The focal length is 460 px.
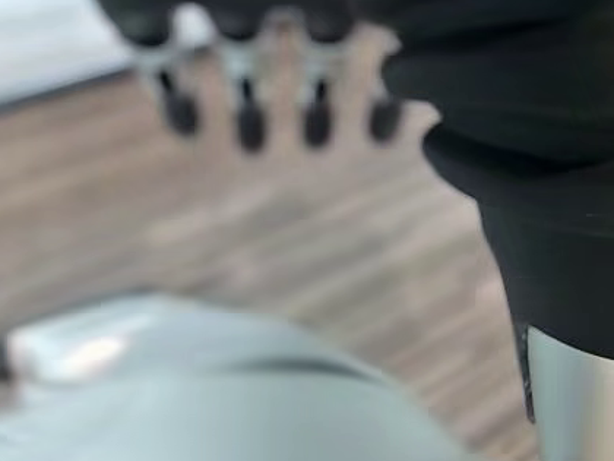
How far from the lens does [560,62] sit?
0.060 meters

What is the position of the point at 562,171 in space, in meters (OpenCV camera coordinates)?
(0.040, -0.009, 0.072)

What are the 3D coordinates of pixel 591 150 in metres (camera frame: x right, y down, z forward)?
(0.041, -0.012, 0.068)

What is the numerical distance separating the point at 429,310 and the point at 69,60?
0.631 metres

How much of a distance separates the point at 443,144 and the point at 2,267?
63.3cm

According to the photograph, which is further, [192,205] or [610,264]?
[192,205]

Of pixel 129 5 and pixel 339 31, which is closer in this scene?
pixel 129 5

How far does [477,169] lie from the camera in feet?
0.262

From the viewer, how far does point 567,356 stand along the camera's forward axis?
0.304 feet

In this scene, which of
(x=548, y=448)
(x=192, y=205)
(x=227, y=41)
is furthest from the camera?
(x=192, y=205)

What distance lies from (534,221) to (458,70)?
28 millimetres

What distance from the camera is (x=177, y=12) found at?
0.389ft

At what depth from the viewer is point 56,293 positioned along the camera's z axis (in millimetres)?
568

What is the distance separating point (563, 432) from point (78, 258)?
0.600 m

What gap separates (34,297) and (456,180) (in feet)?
1.992

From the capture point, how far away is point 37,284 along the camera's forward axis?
0.568 metres

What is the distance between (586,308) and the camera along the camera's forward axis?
84 millimetres

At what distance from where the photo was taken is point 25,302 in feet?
1.832

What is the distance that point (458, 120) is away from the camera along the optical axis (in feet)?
0.264

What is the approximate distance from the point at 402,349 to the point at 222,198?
326 millimetres

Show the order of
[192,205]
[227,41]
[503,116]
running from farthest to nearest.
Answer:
[192,205] → [227,41] → [503,116]

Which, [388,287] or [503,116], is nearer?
[503,116]

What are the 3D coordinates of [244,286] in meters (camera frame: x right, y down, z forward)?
(-0.084, 0.075, 0.615)
